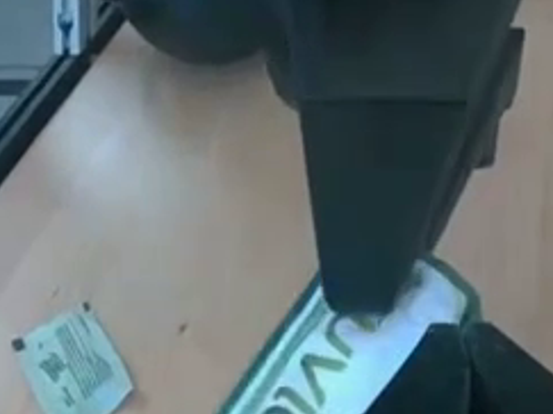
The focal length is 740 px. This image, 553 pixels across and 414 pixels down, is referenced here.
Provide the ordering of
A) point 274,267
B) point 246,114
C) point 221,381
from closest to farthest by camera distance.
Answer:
point 221,381 → point 274,267 → point 246,114

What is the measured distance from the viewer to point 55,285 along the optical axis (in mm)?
351

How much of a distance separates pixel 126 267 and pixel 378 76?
0.792ft

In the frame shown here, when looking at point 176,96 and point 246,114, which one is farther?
point 176,96

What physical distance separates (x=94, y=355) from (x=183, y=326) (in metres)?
0.037

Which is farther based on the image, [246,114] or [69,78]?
[69,78]

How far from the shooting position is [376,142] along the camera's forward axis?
4.87 inches

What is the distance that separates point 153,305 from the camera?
325 mm

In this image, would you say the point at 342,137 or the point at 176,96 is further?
the point at 176,96

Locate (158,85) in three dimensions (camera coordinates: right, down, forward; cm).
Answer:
(-6.6, -7.0, 44.7)

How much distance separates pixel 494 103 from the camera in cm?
14.7

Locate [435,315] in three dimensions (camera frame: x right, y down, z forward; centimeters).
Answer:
(2.7, 1.8, 12.2)

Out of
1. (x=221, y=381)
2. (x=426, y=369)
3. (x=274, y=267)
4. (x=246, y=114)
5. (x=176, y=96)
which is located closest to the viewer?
(x=426, y=369)

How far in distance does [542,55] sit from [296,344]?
297 millimetres

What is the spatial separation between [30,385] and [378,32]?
238 millimetres

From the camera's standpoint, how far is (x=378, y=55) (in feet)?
0.417

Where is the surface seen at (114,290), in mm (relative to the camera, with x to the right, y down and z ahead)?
(-69, 37, 338)

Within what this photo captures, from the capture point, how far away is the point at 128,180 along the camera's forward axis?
39.0 cm

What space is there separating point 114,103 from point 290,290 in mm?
190

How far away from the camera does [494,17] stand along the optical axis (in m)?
0.123

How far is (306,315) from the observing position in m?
0.131

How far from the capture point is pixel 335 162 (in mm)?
125

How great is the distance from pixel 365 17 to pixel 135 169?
0.280 metres
